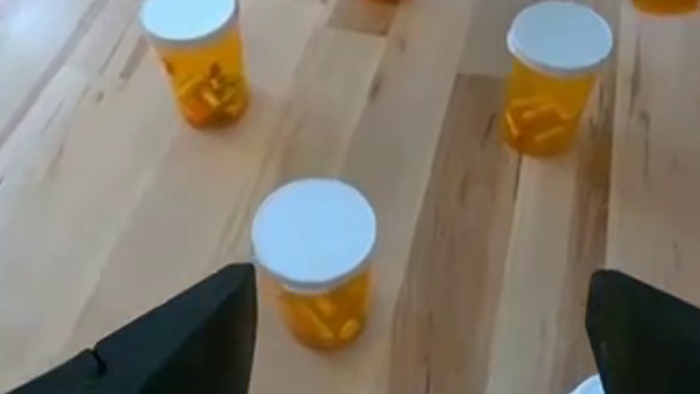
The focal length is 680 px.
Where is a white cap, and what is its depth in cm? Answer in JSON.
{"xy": [313, 226], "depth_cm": 24.2}
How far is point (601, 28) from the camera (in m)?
0.301
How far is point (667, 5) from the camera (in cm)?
34.0
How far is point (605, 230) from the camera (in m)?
0.315
